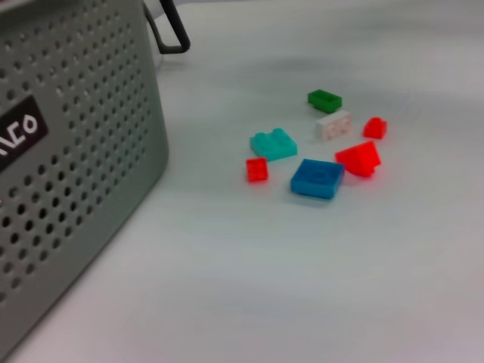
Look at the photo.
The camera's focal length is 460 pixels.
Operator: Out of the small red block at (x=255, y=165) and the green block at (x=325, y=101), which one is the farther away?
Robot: The green block.
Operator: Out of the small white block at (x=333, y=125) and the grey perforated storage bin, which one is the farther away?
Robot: The small white block.
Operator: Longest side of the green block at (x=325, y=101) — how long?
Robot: 33 millimetres.
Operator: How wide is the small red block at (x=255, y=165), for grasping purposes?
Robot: 15 millimetres.
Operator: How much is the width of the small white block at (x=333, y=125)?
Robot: 18 millimetres.
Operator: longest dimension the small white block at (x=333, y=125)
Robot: 32 millimetres.
